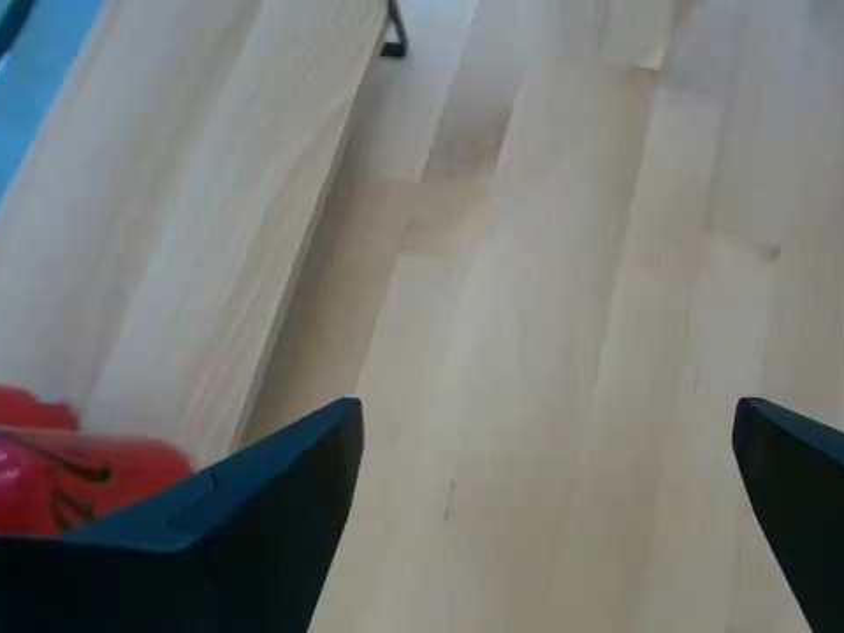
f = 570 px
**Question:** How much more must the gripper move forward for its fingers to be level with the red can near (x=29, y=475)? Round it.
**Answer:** about 0.07 m

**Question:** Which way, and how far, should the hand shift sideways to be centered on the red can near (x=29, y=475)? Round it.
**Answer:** left by 0.17 m

